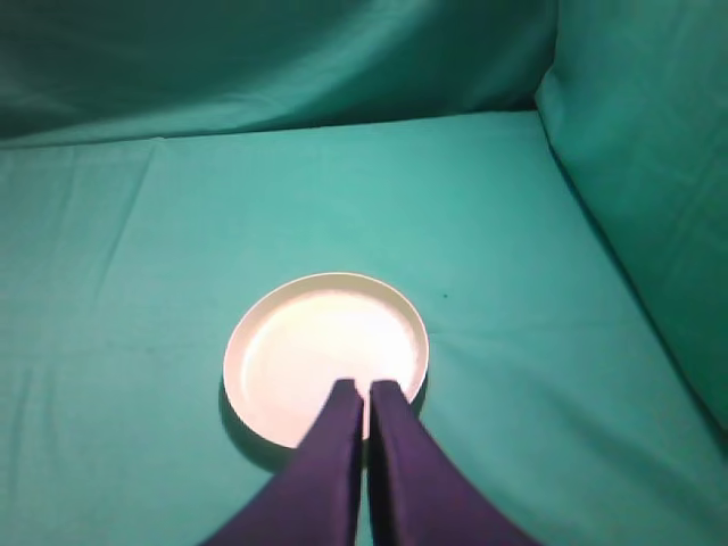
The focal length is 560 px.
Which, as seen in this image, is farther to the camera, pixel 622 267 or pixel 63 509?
pixel 622 267

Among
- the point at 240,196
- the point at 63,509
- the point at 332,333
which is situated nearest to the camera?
the point at 63,509

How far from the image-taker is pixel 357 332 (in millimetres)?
543

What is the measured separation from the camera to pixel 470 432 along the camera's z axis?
18.40 inches

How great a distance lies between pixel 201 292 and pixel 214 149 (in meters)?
0.265

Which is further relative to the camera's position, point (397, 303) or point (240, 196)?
point (240, 196)

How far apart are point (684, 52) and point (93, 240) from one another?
0.632 meters

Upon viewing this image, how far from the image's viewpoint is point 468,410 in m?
0.481

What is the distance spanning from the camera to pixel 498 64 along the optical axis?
748mm

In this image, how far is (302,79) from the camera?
2.493 feet

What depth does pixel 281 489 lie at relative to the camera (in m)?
0.075

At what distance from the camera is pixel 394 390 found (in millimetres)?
109

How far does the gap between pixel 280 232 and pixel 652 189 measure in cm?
38.9

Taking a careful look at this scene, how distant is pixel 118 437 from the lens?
0.483 metres

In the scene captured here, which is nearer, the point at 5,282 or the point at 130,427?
the point at 130,427

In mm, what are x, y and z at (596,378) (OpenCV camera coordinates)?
(201, 110, 490)

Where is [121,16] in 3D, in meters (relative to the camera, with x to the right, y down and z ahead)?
(-0.300, -0.288, 0.687)

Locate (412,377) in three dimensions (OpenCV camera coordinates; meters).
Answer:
(0.041, 0.111, 0.498)

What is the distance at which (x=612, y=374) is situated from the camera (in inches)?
19.33

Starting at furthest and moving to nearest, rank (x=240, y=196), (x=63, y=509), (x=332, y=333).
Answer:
(x=240, y=196) → (x=332, y=333) → (x=63, y=509)

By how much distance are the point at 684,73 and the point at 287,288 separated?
0.393 metres

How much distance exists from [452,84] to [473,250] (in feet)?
0.921

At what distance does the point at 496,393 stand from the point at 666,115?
0.890 feet
